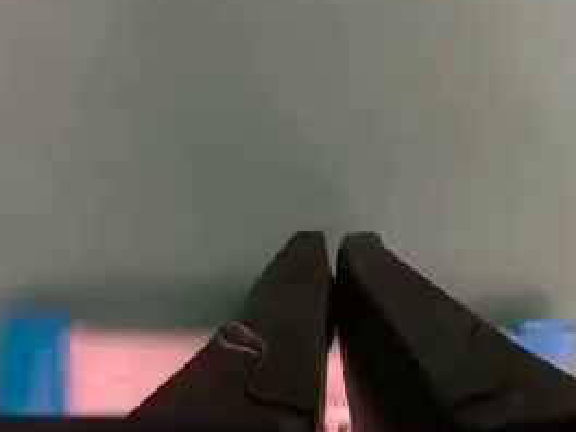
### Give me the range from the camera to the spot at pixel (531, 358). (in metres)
Estimated at 0.070 metres.

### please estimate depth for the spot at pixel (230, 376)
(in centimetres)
Estimated at 6.5 centimetres.

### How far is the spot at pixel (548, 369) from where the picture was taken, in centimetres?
That's 6.8 centimetres.

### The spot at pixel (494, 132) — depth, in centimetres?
12.2 centimetres or so.

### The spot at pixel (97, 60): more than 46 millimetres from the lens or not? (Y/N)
Y

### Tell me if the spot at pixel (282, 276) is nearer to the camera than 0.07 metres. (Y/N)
N

